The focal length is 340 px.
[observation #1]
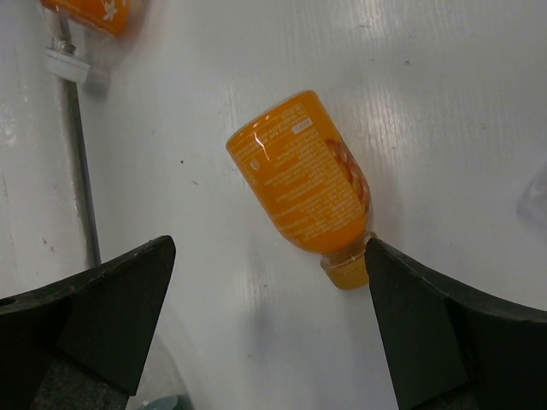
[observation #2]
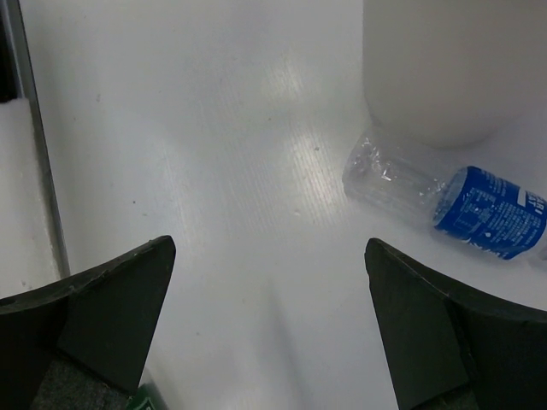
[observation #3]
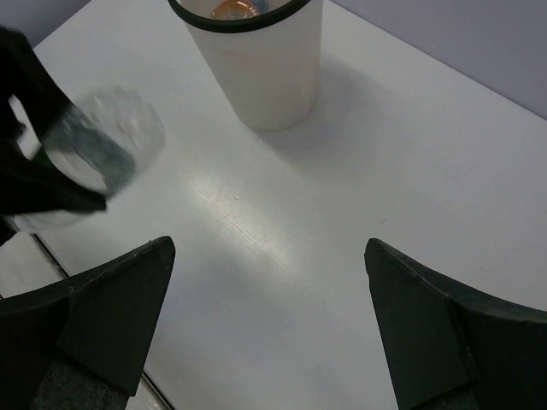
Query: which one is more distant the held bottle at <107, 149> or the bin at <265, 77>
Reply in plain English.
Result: the bin
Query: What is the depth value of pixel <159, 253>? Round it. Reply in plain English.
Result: Its depth is about 5 inches.
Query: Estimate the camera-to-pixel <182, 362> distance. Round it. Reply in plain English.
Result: About 19 inches from the camera.
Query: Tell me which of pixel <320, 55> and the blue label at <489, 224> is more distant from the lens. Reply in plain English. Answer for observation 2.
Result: Pixel <320, 55>, by depth.
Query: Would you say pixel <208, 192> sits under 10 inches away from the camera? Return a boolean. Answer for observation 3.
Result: false
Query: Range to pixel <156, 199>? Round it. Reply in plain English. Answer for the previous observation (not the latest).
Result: Roughly 15 inches.
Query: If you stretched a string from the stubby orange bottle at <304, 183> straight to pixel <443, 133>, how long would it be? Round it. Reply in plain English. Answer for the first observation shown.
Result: Estimated: 4 inches.
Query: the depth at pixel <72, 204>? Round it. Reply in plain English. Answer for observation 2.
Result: It's about 16 inches away.
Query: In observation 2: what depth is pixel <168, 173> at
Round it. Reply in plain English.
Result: 15 inches, roughly.
